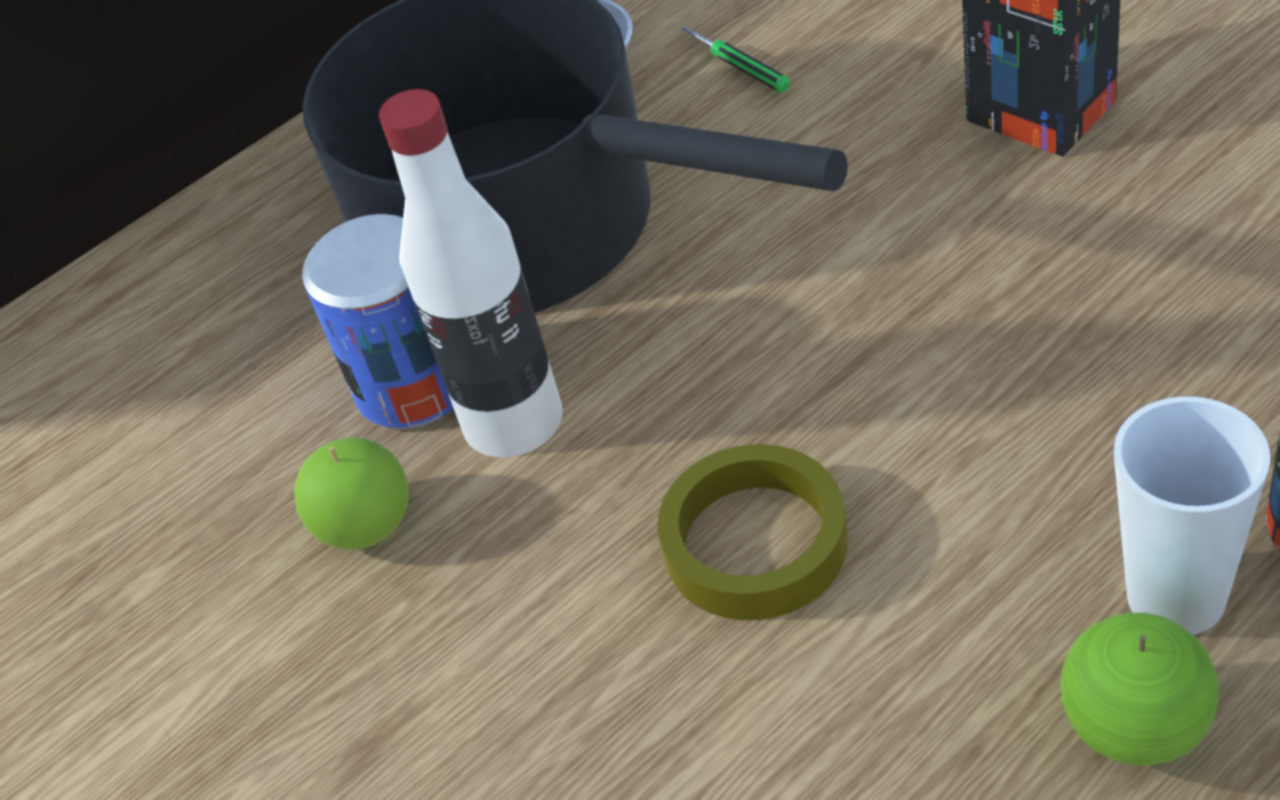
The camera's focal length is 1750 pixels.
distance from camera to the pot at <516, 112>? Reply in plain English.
It's roughly 1201 millimetres from the lens.
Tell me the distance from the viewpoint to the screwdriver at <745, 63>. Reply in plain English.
Close to 1192 millimetres.
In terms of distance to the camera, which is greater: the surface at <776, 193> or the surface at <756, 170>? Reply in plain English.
The surface at <776, 193> is deeper.
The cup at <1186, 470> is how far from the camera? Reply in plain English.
About 836 millimetres.
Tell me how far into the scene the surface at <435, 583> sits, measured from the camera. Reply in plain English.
The camera is 952 millimetres from the surface at <435, 583>.
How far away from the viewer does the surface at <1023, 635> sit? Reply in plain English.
869 millimetres from the camera.
